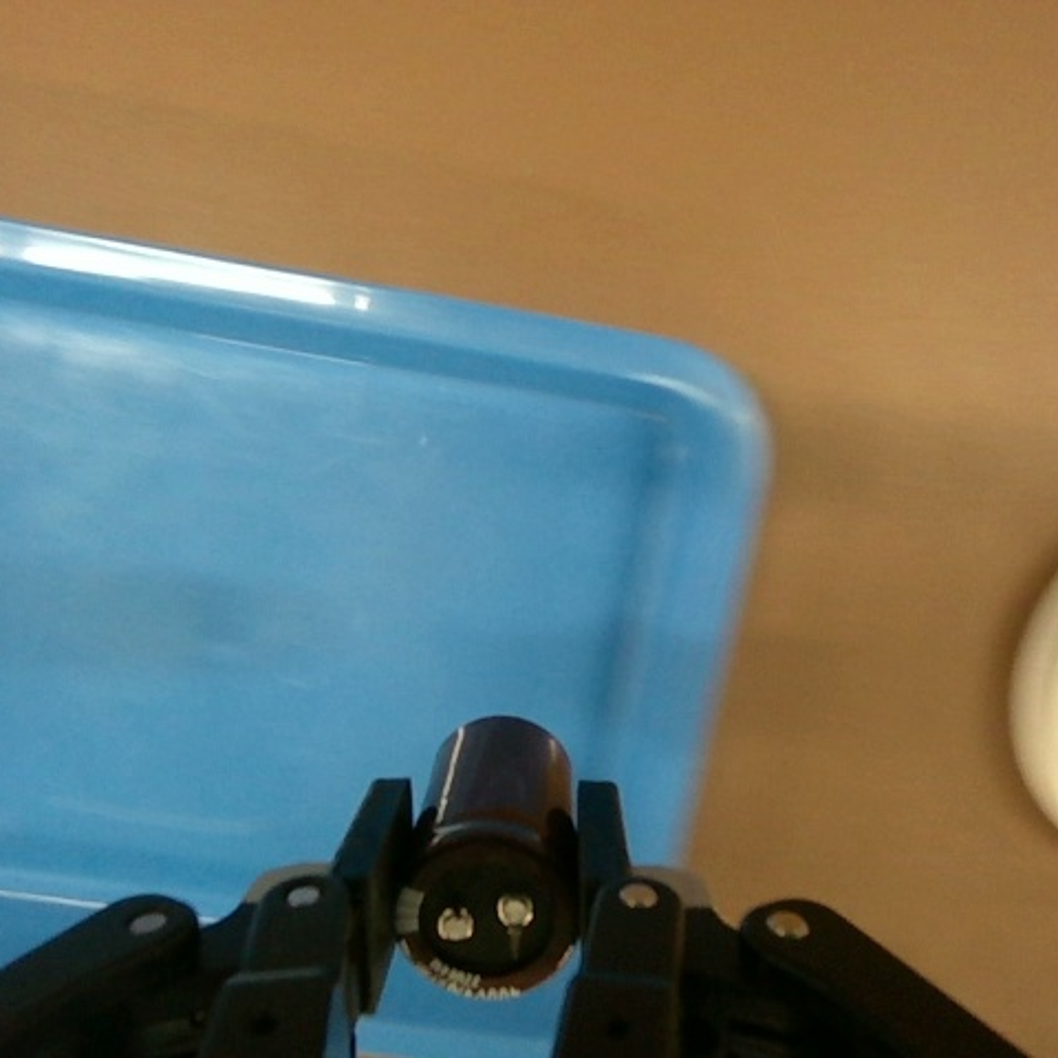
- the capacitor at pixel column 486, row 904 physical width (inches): 1.0
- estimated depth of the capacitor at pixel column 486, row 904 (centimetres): 12.8
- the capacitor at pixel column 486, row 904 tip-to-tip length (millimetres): 50
